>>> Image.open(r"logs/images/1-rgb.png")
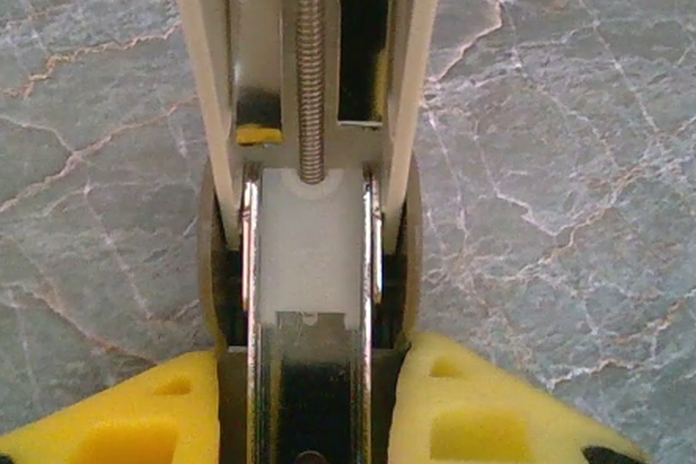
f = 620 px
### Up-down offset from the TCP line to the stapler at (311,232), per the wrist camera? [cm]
up by 3

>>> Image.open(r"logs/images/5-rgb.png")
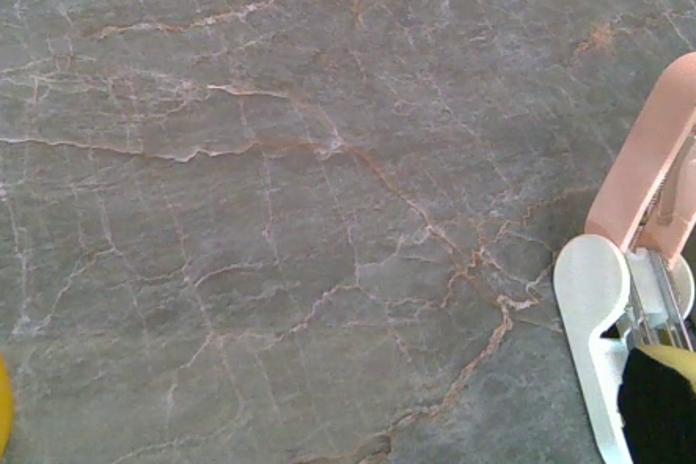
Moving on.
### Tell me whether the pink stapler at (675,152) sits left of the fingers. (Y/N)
N

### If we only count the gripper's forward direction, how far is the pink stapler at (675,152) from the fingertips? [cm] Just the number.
7

